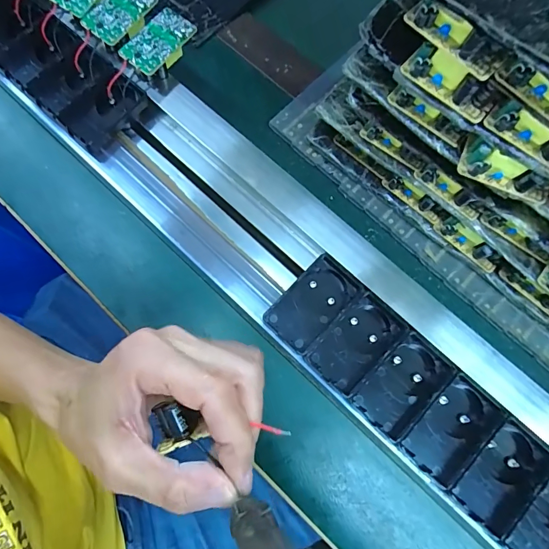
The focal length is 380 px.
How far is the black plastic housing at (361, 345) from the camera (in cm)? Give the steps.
Edges: (385, 309), (322, 378)
Physical size ≈ 7.1 cm
Size in pixels = √((385 − 322)² + (378 − 309)²) = 93 px
Distance from the camera = focal length × physical size ÷ size in pixels = 380 × 7.1 ÷ 93 = 29.0 cm
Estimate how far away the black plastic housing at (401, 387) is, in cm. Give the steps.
Edges: (432, 349), (369, 421)
Physical size ≈ 7.1 cm
Size in pixels = √((432 − 369)² + (421 − 349)²) = 96 px
Distance from the camera = focal length × physical size ÷ size in pixels = 380 × 7.1 ÷ 96 = 28.1 cm
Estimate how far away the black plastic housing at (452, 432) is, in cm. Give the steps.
Edges: (482, 394), (420, 470)
Physical size ≈ 7.1 cm
Size in pixels = √((482 − 420)² + (470 − 394)²) = 98 px
Distance from the camera = focal length × physical size ÷ size in pixels = 380 × 7.1 ÷ 98 = 27.5 cm
